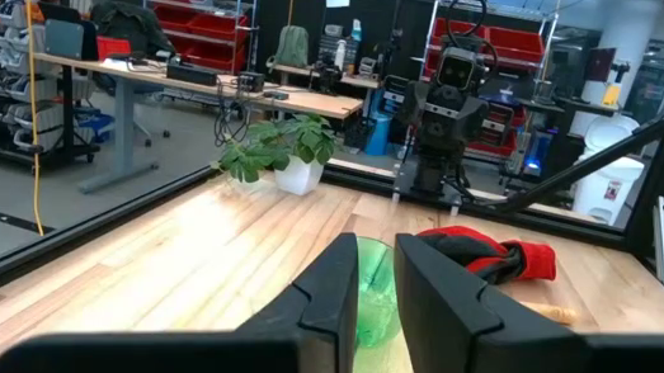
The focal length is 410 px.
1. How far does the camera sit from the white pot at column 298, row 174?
Looks like 67.7 centimeters.
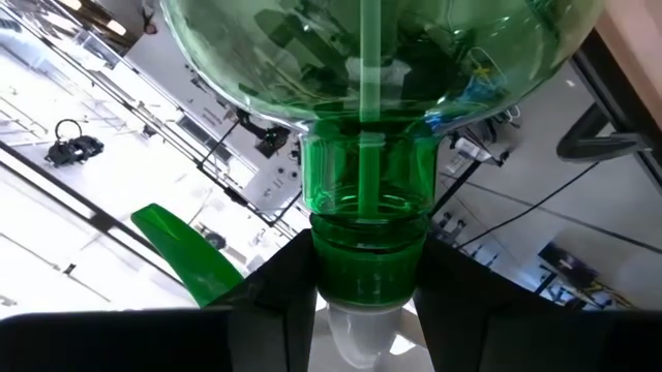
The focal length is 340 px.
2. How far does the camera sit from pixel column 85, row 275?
Looks like 255.2 centimeters.
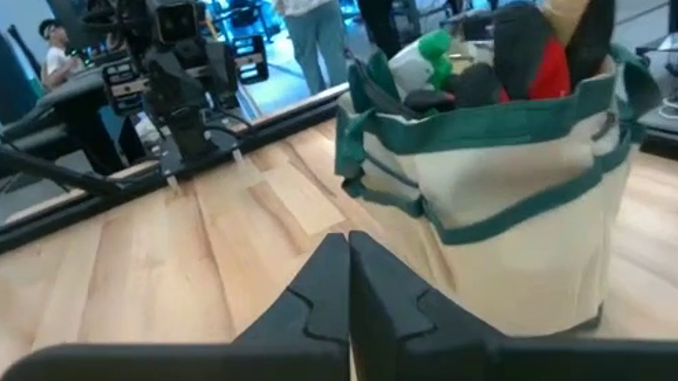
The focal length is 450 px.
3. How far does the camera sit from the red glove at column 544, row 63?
Looks like 20.6 centimeters.
